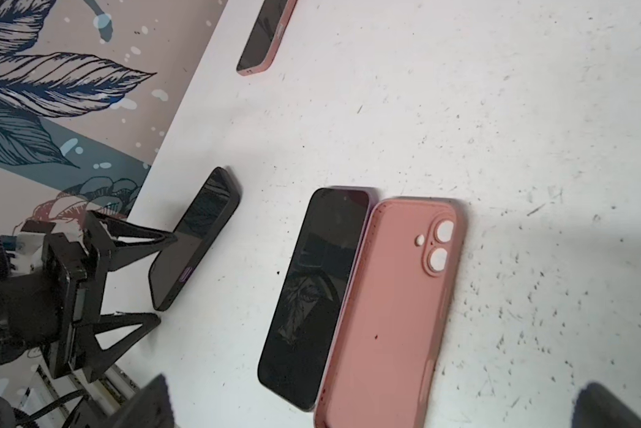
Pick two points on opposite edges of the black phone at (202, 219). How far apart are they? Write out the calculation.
Physical size ≈ 15.3 cm
Edges: (151, 297), (231, 178)
Apparent size = sqrt((231 - 151)^2 + (297 - 178)^2) = 143 px
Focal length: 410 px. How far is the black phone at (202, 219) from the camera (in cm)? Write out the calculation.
Depth = focal length * physical size / apparent size = 410 * 15.3 / 143 = 43.9 cm
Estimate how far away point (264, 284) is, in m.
0.361
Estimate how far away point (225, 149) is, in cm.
51.0
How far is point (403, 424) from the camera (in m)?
0.232
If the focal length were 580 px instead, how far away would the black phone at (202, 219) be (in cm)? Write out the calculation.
Depth = focal length * physical size / apparent size = 580 * 15.3 / 143 = 62.1 cm
